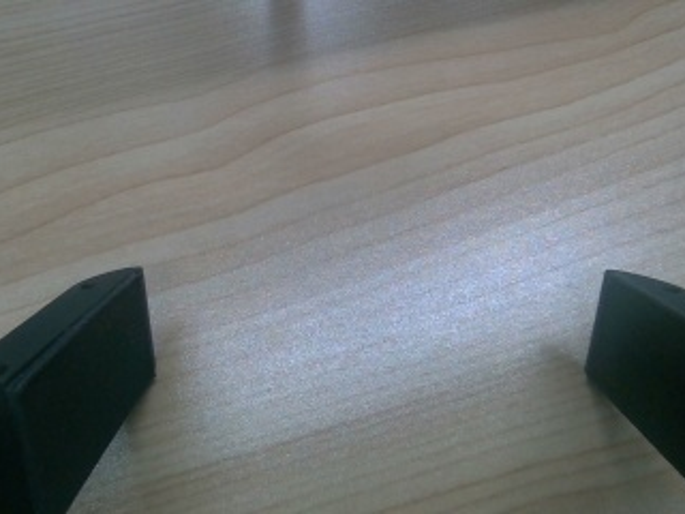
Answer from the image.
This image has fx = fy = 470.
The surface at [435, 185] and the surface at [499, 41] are 6 centimetres apart.
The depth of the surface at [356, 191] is 12 centimetres.
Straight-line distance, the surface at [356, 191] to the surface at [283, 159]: 2 centimetres.
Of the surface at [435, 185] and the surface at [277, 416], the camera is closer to the surface at [277, 416].
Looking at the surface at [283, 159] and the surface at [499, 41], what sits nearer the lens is the surface at [283, 159].
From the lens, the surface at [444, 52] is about 14 centimetres away.
